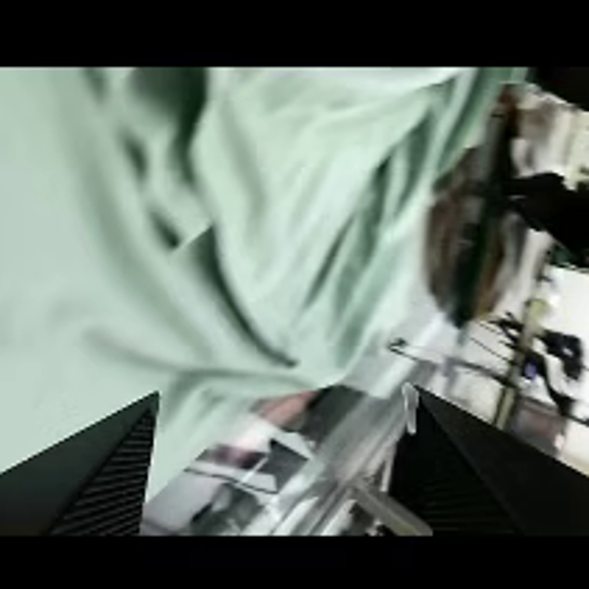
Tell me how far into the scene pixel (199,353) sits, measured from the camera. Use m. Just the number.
0.357

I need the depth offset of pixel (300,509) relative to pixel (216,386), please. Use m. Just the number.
0.194

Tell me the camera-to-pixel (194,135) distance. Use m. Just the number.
0.297

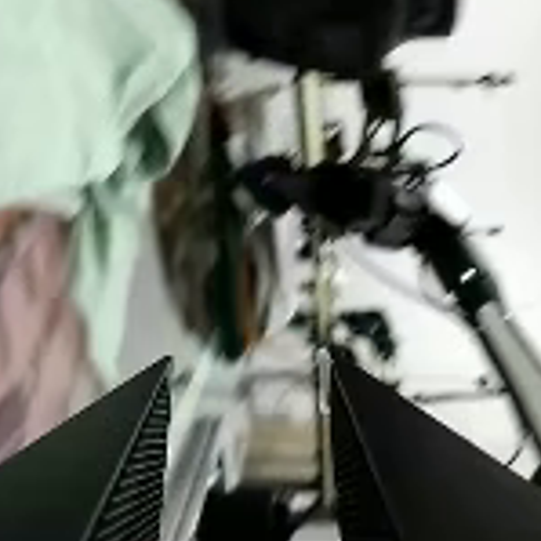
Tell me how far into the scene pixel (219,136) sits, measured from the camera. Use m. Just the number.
1.009

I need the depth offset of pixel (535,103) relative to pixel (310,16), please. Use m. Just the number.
2.145

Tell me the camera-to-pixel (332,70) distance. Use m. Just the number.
1.700

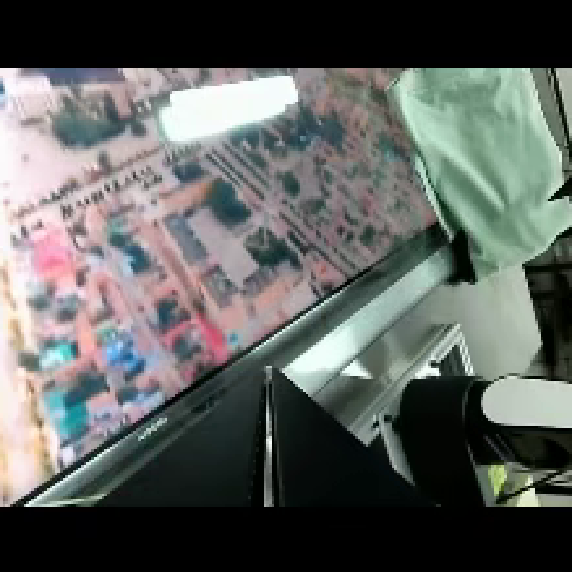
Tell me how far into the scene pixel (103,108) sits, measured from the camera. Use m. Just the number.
0.455

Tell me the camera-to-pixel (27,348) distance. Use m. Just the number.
0.385

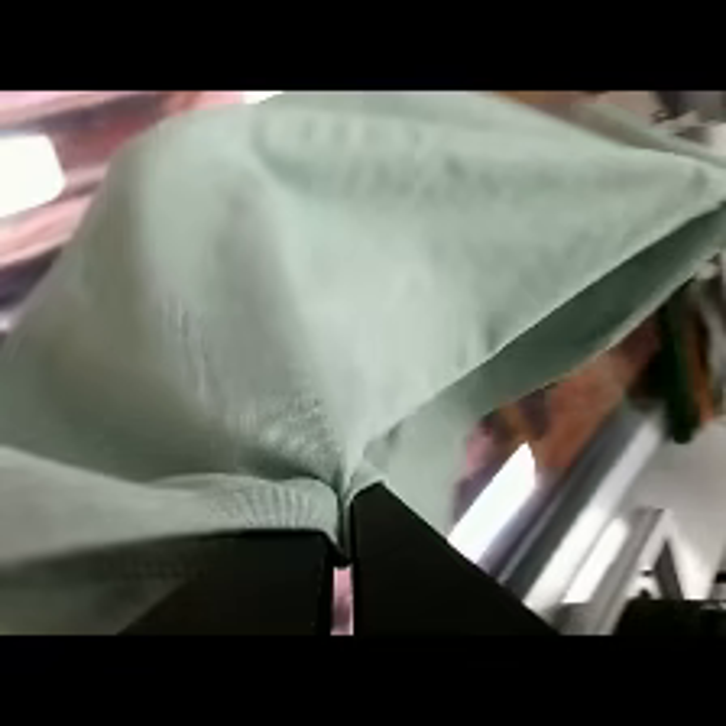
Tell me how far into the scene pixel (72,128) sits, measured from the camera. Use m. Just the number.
0.400

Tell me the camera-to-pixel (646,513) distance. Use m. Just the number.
0.838

